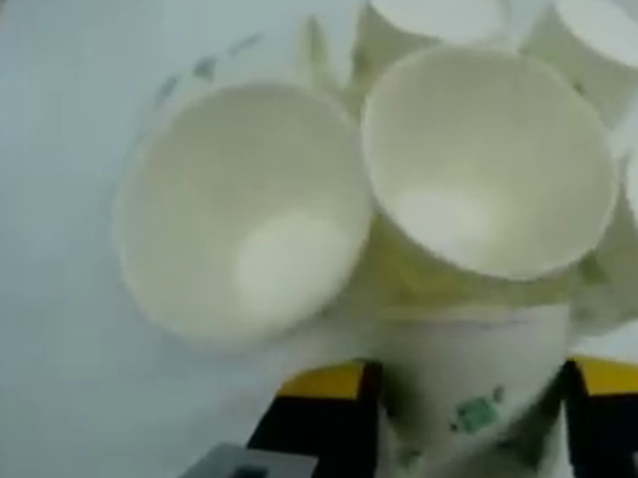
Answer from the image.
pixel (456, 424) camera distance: 9 centimeters
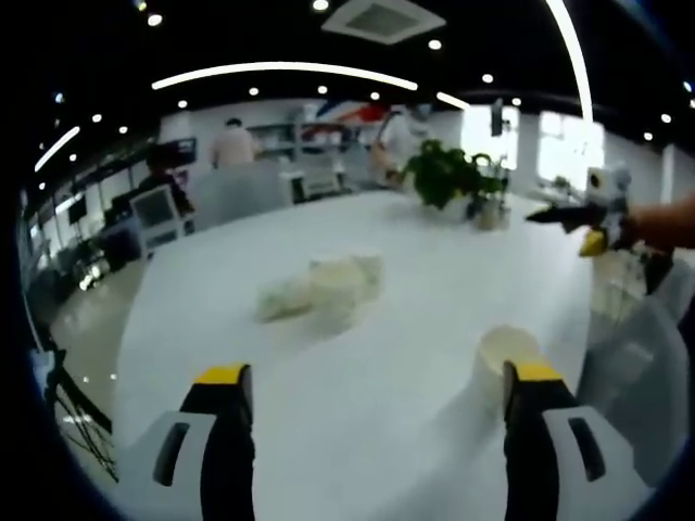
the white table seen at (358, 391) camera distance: 24 centimeters
